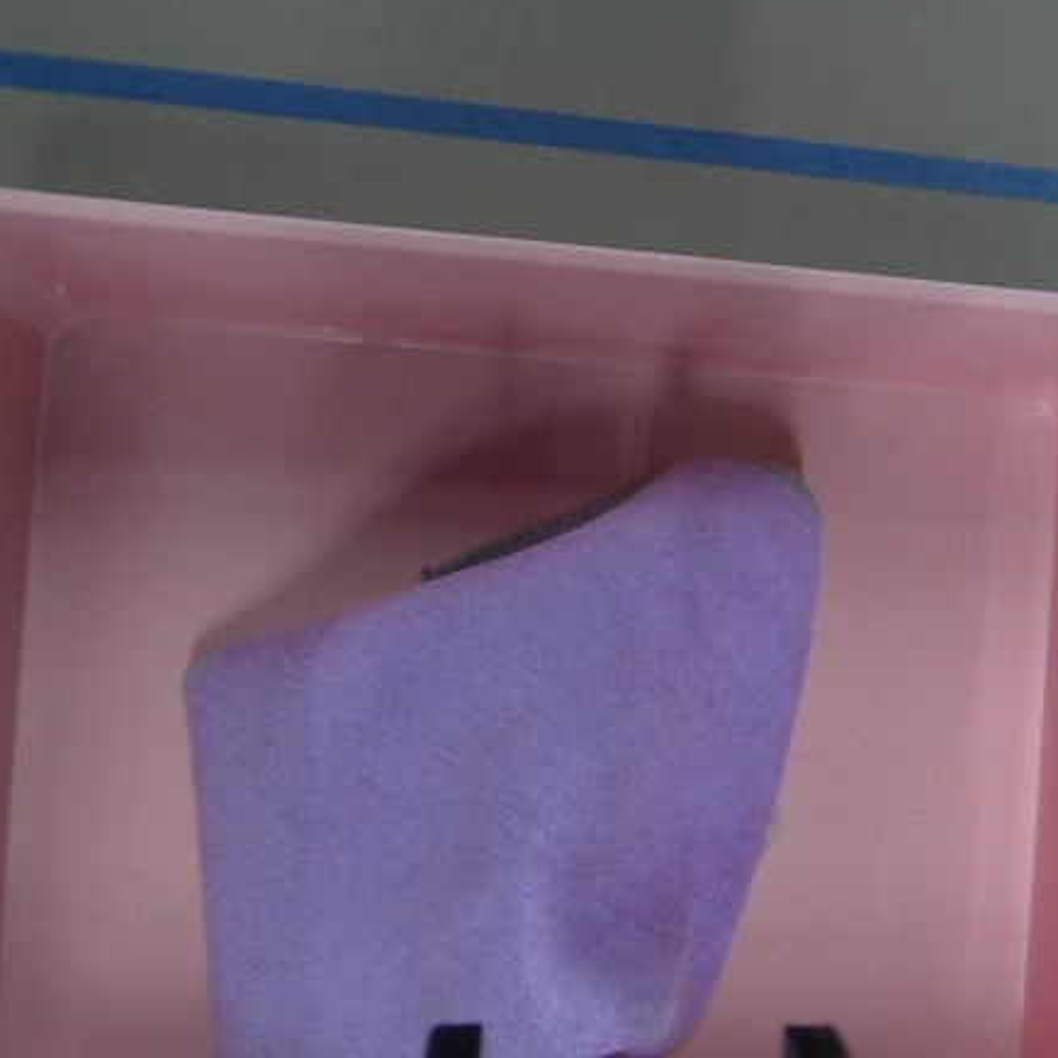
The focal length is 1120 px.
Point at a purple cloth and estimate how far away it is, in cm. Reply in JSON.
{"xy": [485, 789], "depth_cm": 28.7}
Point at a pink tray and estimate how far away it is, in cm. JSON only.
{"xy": [117, 436], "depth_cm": 30.9}
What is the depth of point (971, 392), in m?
0.336
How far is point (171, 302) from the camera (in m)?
0.290
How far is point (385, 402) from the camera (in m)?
0.317
